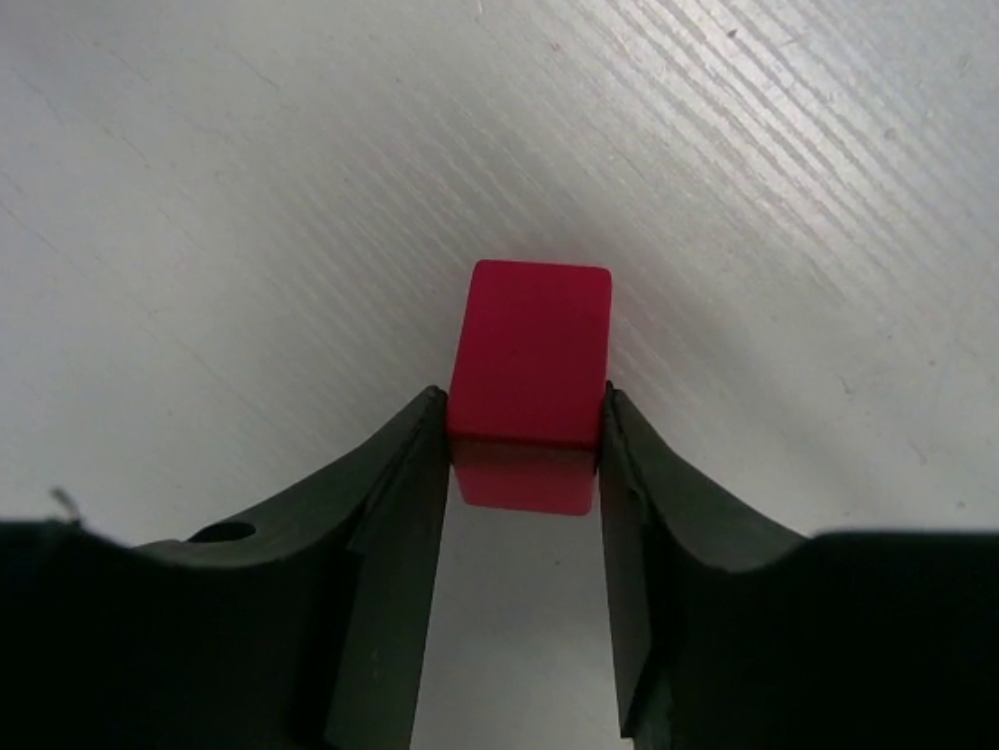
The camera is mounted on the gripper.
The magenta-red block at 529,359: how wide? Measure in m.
0.029

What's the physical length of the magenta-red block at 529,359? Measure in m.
0.056

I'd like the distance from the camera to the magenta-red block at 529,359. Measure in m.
0.140

